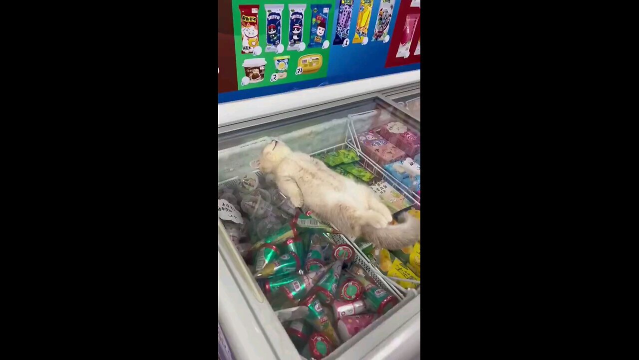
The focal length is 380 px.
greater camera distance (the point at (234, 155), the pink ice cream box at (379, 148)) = The pink ice cream box at (379, 148).
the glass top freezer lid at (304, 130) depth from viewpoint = 132 centimeters.
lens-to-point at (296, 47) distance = 129 centimeters.
